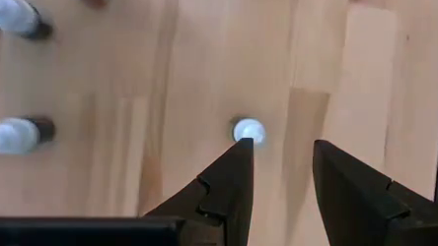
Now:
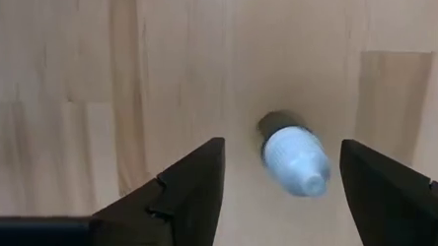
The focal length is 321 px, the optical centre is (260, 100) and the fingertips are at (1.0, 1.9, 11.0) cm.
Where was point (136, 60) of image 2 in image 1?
[166, 77]
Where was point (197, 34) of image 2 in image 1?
[202, 65]
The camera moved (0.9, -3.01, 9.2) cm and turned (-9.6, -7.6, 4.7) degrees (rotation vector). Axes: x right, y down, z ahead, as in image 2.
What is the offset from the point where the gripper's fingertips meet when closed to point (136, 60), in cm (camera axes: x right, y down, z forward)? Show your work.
In image 1: (166, 77)
Lens distortion: small
With the camera's turn undone = (166, 77) rotated by (9.6, 7.6, -4.7) degrees = (205, 29)
Parallax in x = 205 - 136 = 69 px
Pixels from centre = 205 - 260 = -55 px
Depth = (focal length × move right - pixels from centre × move ahead) / parallax = (321 × 0.9 - (-55) × 9.2) / 69 = (288.9 - (-506)) / 69 = 794.9 / 69 = 11.5 cm
Right of the camera = (x - centre x) × depth / focal length = (136 - 260) × 11.5 / 321 = -4.4 cm
Down from the camera = (y - centre y) × depth / focal length = (60 - 100) × 11.5 / 321 = -1.4 cm
Offset = (right, down, depth) - fingertips = (-4.4, -1.4, 11.5) - (1.0, 1.9, 11.0) = (-5.4, -3.3, 0.5) cm
Between the fingers? no
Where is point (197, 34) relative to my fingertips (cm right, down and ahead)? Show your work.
In image 1: (202, 65)
Lens distortion: small
With the camera's turn undone = (202, 65) rotated by (9.6, 7.6, -4.7) degrees = (239, 13)
Parallax in x = 239 - 197 = 42 px
Pixels from centre = 239 - 260 = -21 px
Depth = (focal length × move right - pixels from centre × move ahead) / parallax = (321 × 0.9 - (-21) × 9.2) / 42 = (288.9 - (-193.2)) / 42 = 482.1 / 42 = 11.5 cm
Right of the camera = (x - centre x) × depth / focal length = (197 - 260) × 11.5 / 321 = -2.3 cm
Down from the camera = (y - centre y) × depth / focal length = (34 - 100) × 11.5 / 321 = -2.4 cm
Offset = (right, down, depth) - fingertips = (-2.3, -2.4, 11.5) - (1.0, 1.9, 11.0) = (-3.3, -4.3, 0.5) cm
Between the fingers? no
